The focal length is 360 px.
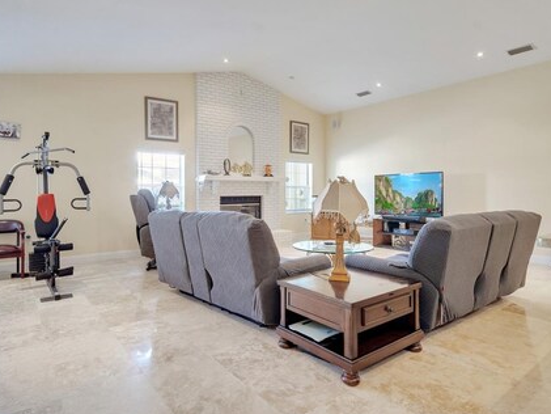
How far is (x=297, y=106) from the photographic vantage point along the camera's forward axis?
27.1 ft

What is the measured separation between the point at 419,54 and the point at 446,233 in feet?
12.7

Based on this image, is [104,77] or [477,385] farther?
[104,77]

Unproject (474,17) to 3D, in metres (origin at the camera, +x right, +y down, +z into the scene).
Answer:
(2.40, -2.30, 4.29)

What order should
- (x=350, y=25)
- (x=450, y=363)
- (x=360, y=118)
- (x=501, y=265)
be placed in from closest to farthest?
(x=450, y=363) < (x=501, y=265) < (x=350, y=25) < (x=360, y=118)

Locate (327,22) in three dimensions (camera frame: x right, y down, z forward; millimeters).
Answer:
(679, -2418, 4575)

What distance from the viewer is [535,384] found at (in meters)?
2.19

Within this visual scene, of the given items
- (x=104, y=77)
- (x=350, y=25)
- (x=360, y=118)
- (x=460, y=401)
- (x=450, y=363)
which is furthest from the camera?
(x=360, y=118)

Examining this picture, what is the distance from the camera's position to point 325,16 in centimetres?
437

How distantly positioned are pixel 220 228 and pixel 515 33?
15.1 ft

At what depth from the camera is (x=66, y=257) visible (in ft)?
17.5

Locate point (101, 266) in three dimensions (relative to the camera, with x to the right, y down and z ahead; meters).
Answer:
(-2.58, 0.86, 5.28)

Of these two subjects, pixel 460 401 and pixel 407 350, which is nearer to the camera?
pixel 460 401

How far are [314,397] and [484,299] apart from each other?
2.11 meters

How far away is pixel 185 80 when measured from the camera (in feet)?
21.2

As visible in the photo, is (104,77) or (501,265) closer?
(501,265)

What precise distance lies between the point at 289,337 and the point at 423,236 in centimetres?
121

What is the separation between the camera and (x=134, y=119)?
591cm

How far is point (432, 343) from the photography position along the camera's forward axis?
8.96 feet

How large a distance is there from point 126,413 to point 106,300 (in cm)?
208

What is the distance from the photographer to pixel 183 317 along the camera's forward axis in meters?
3.21

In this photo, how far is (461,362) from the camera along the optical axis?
245 centimetres

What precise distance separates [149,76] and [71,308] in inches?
164
